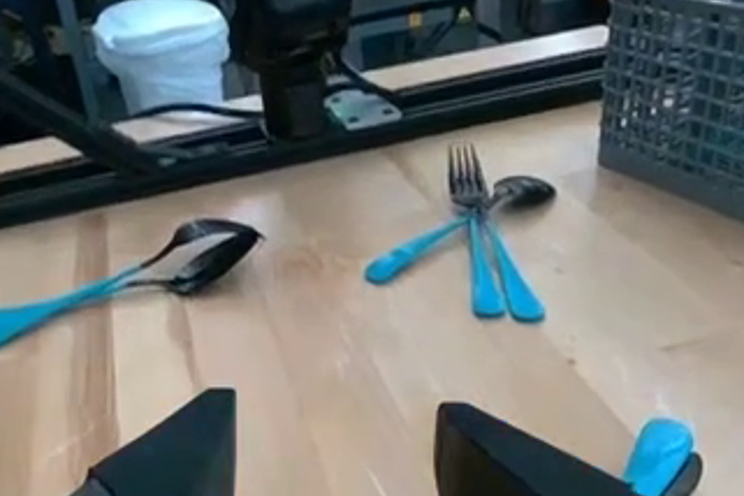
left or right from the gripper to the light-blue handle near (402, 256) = Right.
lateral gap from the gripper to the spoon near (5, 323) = Left 180 mm.
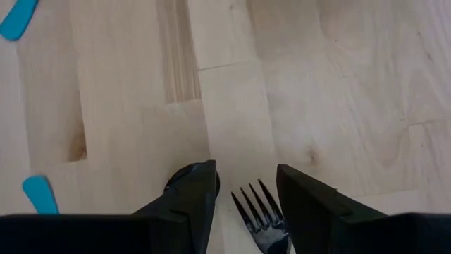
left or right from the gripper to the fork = Right.
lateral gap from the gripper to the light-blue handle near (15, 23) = Left 177 mm.
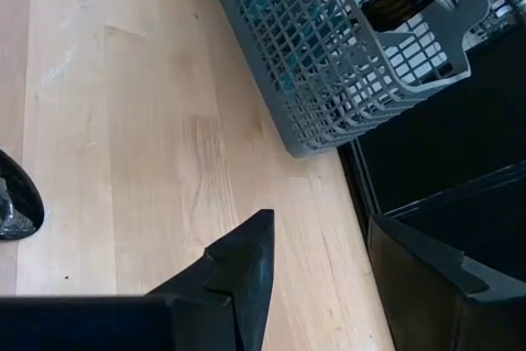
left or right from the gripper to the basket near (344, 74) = Right.
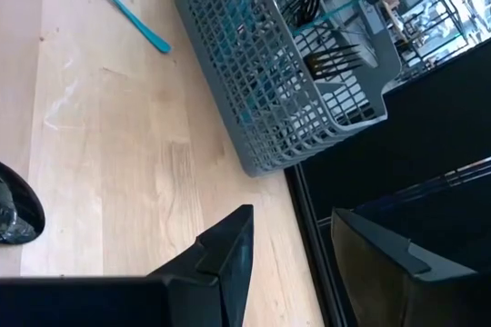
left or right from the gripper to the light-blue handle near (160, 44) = Left.
